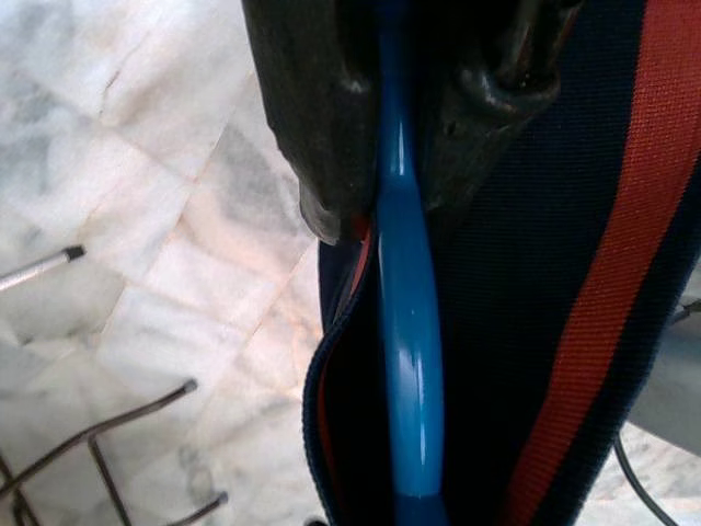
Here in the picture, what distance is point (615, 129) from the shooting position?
8.4 centimetres

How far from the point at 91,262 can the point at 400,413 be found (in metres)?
0.986

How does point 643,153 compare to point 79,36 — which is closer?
point 643,153

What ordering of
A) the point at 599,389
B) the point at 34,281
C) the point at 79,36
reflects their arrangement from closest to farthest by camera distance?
the point at 599,389 < the point at 79,36 < the point at 34,281

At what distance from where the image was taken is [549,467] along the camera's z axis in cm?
7.5

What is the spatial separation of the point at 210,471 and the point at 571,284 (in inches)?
50.69

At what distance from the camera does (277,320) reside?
0.944m

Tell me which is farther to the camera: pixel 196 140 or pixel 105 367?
pixel 105 367

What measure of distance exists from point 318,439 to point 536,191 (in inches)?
2.56

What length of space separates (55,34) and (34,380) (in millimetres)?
768

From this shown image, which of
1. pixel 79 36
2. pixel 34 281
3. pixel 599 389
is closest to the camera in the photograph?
pixel 599 389

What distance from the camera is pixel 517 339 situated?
0.290 ft

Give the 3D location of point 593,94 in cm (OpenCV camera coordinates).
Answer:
(4.8, -3.5, 8.6)

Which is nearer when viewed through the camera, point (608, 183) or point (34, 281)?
point (608, 183)

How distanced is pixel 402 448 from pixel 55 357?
116.6 centimetres

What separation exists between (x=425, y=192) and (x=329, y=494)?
0.054 metres

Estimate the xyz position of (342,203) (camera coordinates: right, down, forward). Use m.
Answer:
(-0.002, -0.011, 0.072)

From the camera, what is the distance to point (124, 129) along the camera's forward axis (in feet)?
2.554

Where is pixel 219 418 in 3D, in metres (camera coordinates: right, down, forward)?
(-0.331, 0.366, 1.075)

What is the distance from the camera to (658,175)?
0.078 m

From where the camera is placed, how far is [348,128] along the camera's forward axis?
0.060 m

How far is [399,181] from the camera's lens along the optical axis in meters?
0.068

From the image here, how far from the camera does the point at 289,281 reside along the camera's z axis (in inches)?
35.56
